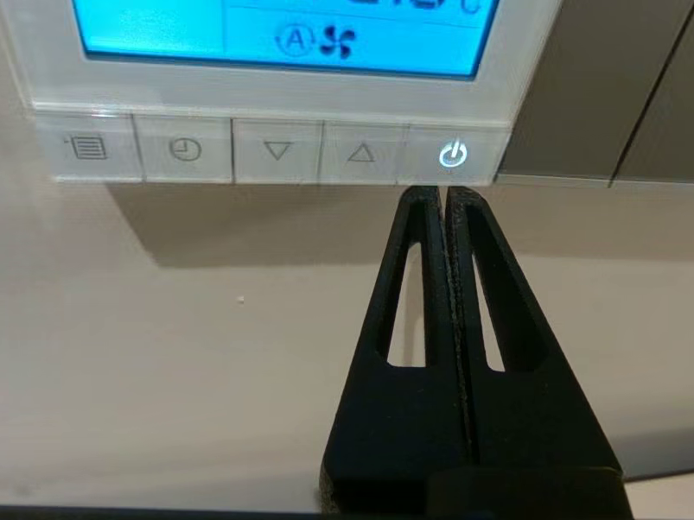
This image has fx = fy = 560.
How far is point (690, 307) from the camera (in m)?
0.21
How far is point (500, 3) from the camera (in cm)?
9.7
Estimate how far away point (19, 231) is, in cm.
12.9
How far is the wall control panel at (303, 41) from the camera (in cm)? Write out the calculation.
Physical size: about 8.9 cm
Endpoints: (9, 41), (544, 41)
Size in pixels = 544 - 9 = 535 px
Depth = focal length * physical size / size in pixels = 560 * 8.9 / 535 = 9.3 cm
